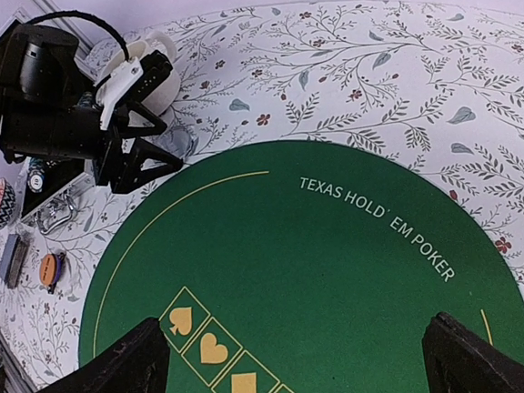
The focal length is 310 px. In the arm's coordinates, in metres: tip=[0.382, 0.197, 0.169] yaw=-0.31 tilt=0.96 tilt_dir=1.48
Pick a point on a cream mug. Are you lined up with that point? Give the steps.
Cream mug: pixel (164, 95)
Where the gripper would land if it went straight down: (353, 329)
Offset right in the picture ≈ -0.225 m
Offset up in the picture ≈ 0.293 m
Picture right, in the arm's axes = (cos(yaw), sin(yaw)) = (cos(-0.31), sin(-0.31)) = (0.952, -0.305)
Picture up, in the arm's axes = (-sin(yaw), cos(yaw)) = (0.305, 0.952)
Move = offset right × picture right + offset up × picture up = -0.225 × (0.952, -0.305) + 0.293 × (0.305, 0.952) = (-0.125, 0.348) m
New position = tip + move = (0.382, 0.197) + (-0.125, 0.348) = (0.257, 0.545) m
Length of the move = √((-0.125)² + 0.348²) = 0.370 m
Lined up (within 0.02 m)? 0.370 ≥ 0.02, so no
